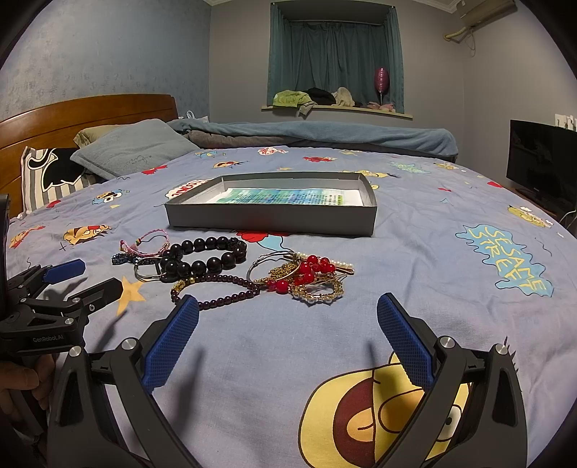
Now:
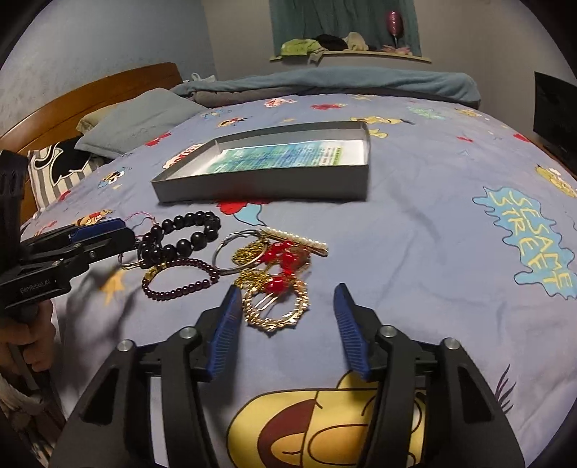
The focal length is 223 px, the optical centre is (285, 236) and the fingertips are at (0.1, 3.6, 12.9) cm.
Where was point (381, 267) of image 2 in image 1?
[398, 281]
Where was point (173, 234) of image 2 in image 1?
[195, 255]
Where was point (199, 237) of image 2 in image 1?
[230, 257]
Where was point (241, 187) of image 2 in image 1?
[260, 219]
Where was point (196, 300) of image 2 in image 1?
[243, 309]
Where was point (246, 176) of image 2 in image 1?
[265, 208]
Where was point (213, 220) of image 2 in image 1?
[240, 244]
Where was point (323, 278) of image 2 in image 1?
[355, 289]
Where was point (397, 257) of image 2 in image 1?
[408, 275]
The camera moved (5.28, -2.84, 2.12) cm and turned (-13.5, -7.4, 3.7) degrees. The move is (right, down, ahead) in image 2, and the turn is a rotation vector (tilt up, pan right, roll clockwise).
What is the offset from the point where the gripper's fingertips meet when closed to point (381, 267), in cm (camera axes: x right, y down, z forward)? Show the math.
Same point in image 1: (398, 281)
Lens distortion: too large to triangulate
Estimated depth ≈ 13.7 cm
Right of the camera ≈ 6.4 cm
Down from the camera ≈ 2.1 cm
From the fingertips = (right, down, depth) - fingertips = (6.4, 2.1, 13.7) - (0.1, 3.6, 12.9) = (6.3, -1.5, 0.8) cm
Would closing now pinch that exact spot? no
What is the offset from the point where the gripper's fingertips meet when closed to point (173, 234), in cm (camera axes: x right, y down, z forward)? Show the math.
Same point in image 1: (195, 255)
Lens distortion: too large to triangulate
Estimated depth ≈ 22.6 cm
Right of the camera ≈ -12.5 cm
Down from the camera ≈ -0.2 cm
From the fingertips = (right, down, depth) - fingertips = (-12.5, -0.2, 22.6) - (0.1, 3.6, 12.9) = (-12.6, -3.8, 9.7) cm
Would closing now pinch that exact spot? no
